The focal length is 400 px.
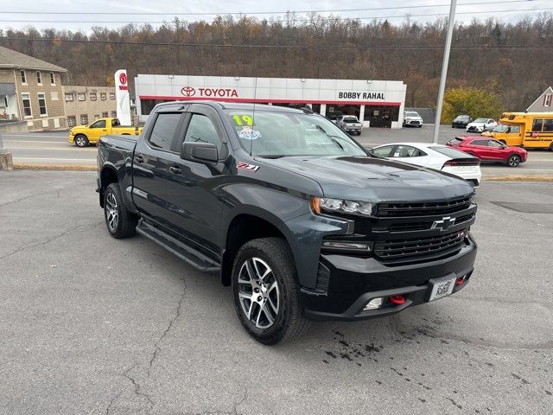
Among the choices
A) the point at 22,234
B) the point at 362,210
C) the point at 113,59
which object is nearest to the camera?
the point at 362,210

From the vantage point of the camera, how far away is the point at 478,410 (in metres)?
2.59

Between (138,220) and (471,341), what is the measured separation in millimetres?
4468

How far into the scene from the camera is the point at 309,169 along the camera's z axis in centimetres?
308

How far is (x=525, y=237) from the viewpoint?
690cm

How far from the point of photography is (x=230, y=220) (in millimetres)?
3391

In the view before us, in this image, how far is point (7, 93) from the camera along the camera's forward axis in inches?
1678

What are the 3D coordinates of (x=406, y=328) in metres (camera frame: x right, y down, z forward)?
(1.19, 1.11, 3.64)

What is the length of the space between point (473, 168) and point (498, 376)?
336 inches

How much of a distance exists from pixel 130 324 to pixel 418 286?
246 cm

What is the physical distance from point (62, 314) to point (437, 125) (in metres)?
14.5

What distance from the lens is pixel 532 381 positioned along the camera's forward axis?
9.53 ft

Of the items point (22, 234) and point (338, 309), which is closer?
point (338, 309)

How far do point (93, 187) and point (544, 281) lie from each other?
1002 cm

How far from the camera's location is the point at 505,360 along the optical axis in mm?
3178

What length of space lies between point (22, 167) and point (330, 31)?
60908mm

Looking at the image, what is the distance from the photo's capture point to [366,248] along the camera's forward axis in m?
2.70

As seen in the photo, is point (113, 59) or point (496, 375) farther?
point (113, 59)

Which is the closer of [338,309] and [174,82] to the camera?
[338,309]

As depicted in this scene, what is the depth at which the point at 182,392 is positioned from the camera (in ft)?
8.75

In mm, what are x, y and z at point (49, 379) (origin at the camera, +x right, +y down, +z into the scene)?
(-1561, 1186, 2734)

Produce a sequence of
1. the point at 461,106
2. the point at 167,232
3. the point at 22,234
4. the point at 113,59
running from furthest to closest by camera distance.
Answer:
the point at 113,59 → the point at 461,106 → the point at 22,234 → the point at 167,232

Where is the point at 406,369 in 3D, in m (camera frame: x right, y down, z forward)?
(0.99, 1.23, 3.02)
